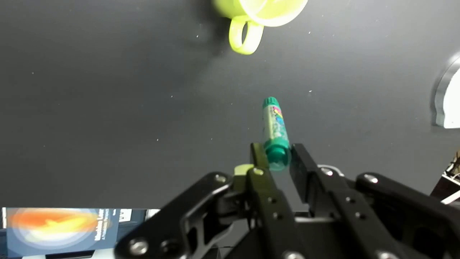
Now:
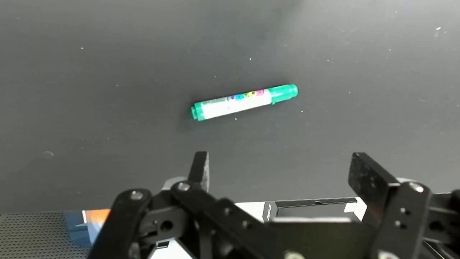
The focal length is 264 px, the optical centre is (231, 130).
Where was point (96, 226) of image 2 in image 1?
[17, 232]
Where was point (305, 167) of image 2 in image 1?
hidden
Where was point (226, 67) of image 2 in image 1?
[152, 100]
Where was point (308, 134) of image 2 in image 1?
[217, 157]
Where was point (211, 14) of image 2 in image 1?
[142, 61]
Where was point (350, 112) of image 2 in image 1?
[250, 143]
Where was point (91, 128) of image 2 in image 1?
[30, 136]
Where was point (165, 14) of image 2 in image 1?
[106, 57]
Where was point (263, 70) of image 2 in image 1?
[182, 105]
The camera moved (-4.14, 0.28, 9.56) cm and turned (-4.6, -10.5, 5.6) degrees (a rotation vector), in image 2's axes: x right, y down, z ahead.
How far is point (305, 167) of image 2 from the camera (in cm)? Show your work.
Same point in image 1: hidden, so can't triangulate
Depth by eye ≈ 36.7 cm
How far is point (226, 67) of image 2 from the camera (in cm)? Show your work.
Same point in image 1: (152, 100)
Lens distortion: small
Without the rotation = (152, 100) rotated by (4.6, 10.5, -5.6) degrees = (198, 85)
Parallax in x = 198 - 226 = -28 px
Pixels from centre = 198 - 231 = -33 px
Depth = (focal length × move right - pixels from centre × move ahead) / parallax = (264 × (-4.14) - (-33) × 9.56) / (-28) = (-1092.96 - (-315.48)) / (-28) = -777.48 / (-28) = 27.8 cm
